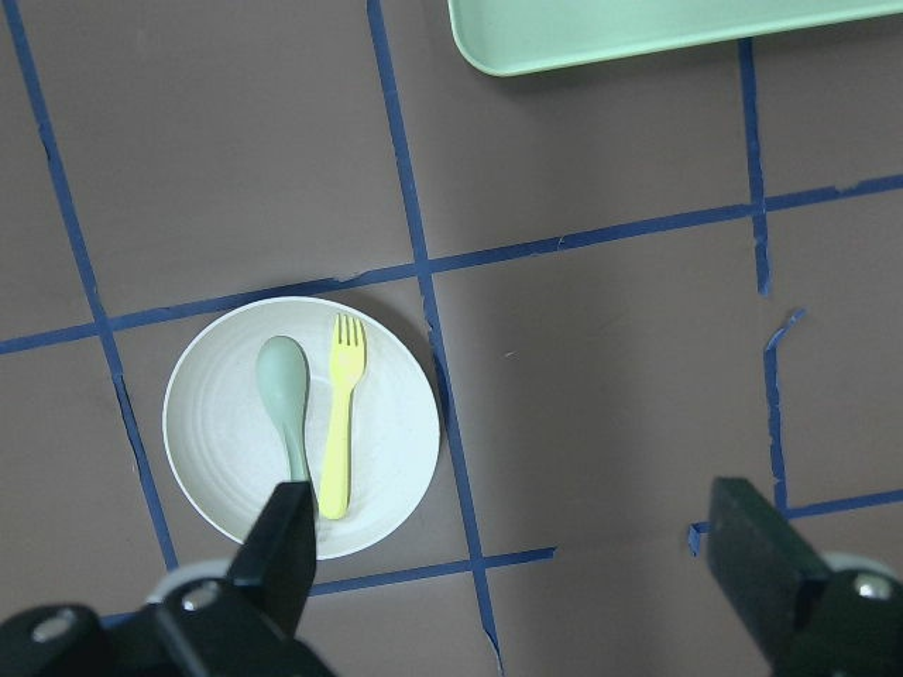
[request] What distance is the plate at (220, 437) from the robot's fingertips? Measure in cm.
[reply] 39.4
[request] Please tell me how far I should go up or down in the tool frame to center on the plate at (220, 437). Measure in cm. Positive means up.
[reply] -10.7
